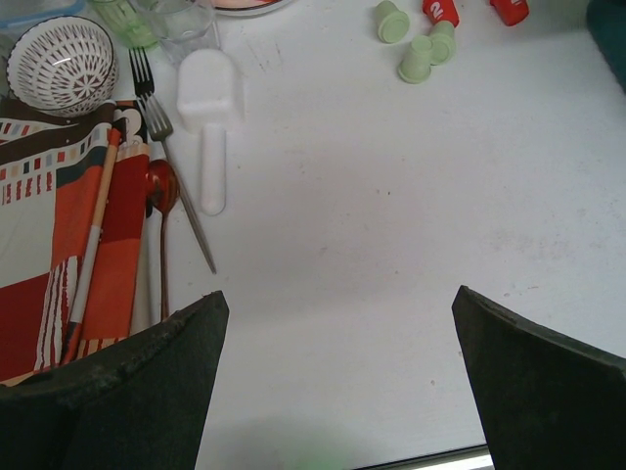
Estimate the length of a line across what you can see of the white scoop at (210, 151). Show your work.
Real span ~ 18.1 cm
Edges: (210, 49), (210, 214)
Span in the image = 214 - 49 = 165 px
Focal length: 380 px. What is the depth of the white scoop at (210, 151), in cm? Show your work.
Distance from the camera = focal length * real span / span in the image = 380 * 18.1 / 165 = 41.7 cm
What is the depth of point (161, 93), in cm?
44.8
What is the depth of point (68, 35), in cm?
42.0
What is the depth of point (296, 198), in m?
0.399
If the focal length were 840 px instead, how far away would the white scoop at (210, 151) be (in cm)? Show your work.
Distance from the camera = focal length * real span / span in the image = 840 * 18.1 / 165 = 92.1 cm
